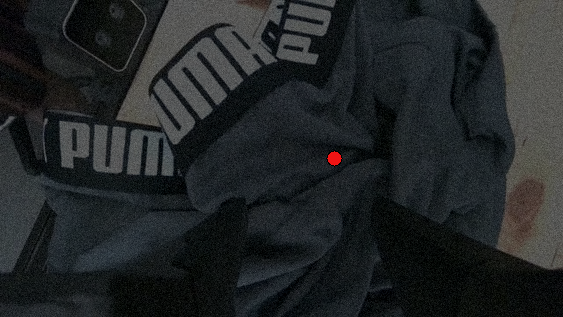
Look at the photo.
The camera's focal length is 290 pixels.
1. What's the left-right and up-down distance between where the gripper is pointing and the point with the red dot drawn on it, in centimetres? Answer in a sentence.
Move 1.1 cm to the right and 1.0 cm up to align with the point with the red dot drawn on it.
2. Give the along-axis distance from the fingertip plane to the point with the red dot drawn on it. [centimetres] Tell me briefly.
Approx. 2.6 cm.
